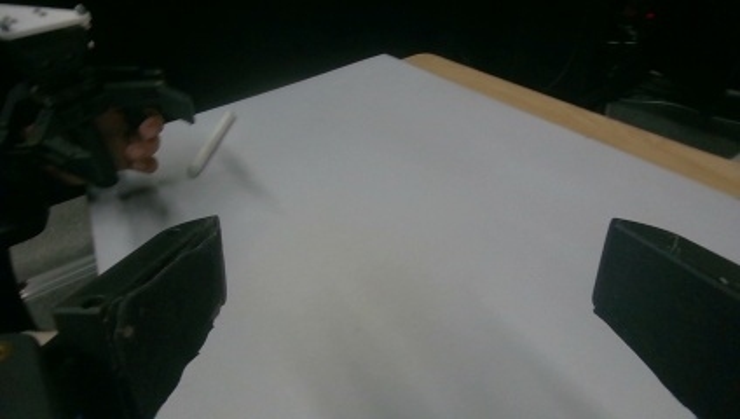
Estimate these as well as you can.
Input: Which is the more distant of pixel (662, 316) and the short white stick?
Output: The short white stick
